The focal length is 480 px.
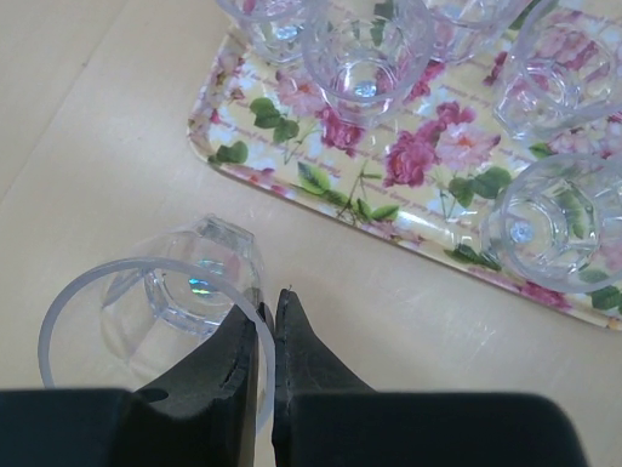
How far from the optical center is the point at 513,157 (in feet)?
0.967

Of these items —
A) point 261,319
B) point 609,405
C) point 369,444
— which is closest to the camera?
point 369,444

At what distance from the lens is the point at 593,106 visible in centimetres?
29.4

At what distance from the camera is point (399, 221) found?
0.979 ft

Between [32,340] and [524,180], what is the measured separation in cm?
33.2

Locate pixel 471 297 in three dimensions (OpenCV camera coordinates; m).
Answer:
(0.096, 0.039, 0.293)

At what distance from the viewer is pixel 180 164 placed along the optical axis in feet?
1.032

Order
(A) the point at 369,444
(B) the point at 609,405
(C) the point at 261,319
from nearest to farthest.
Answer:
(A) the point at 369,444 < (C) the point at 261,319 < (B) the point at 609,405

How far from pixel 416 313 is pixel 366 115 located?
126 millimetres

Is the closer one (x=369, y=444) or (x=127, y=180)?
(x=369, y=444)

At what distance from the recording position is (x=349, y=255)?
300 mm

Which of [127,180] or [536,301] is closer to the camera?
[536,301]

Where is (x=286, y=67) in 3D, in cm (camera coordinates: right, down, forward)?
(-1.6, -10.8, 31.2)

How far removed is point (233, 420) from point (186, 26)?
0.318 meters

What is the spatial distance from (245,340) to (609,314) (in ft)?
0.852

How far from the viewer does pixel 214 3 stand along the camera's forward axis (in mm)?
325

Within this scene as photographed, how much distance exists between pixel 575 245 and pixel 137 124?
0.939ft

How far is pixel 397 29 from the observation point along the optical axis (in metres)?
0.305

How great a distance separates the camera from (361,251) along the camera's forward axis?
30.0 cm

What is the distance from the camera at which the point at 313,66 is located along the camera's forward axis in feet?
1.012

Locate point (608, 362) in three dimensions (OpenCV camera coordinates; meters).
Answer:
(0.172, 0.075, 0.283)

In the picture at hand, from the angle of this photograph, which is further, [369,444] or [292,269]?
[292,269]

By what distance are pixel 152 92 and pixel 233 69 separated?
58 mm
